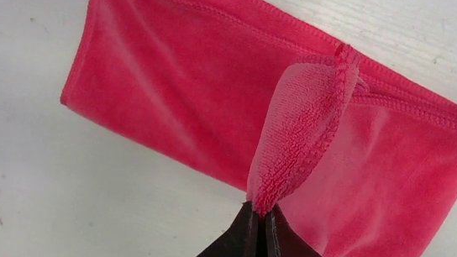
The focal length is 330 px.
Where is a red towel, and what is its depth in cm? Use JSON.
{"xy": [183, 59], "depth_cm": 25.5}
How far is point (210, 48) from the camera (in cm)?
25.3
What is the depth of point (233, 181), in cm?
29.7
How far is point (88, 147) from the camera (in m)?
0.301
